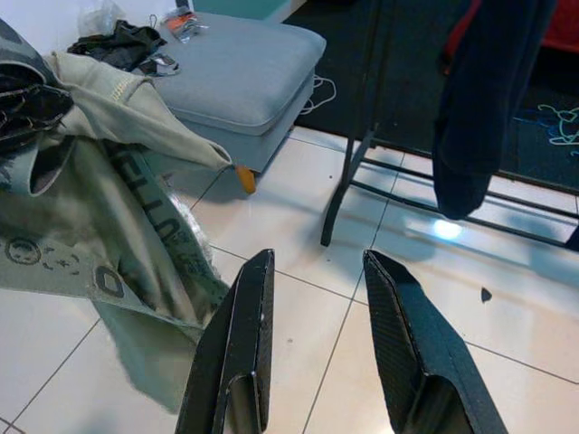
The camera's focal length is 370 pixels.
Which of the two, the spot at pixel (26, 193) or the garment at (100, 227), is further from the camera? the garment at (100, 227)
Check whether the spot at pixel (112, 177) lies at a greater depth than the spot at pixel (46, 172). yes
Give an estimate of the distance between the spot at pixel (112, 177) and the garment at (100, 227). I need it in mm. 27 millimetres
distance from camera to the spot at pixel (489, 410) in mm? 63 millimetres
Is it more than 3000 millimetres from the camera to the spot at pixel (544, 184)? no
camera to the spot at pixel (372, 240) distance pls
I need it in mm. 995 millimetres
How far away does the spot at pixel (559, 325) sit from the point where this was shot in mm? 833 millimetres
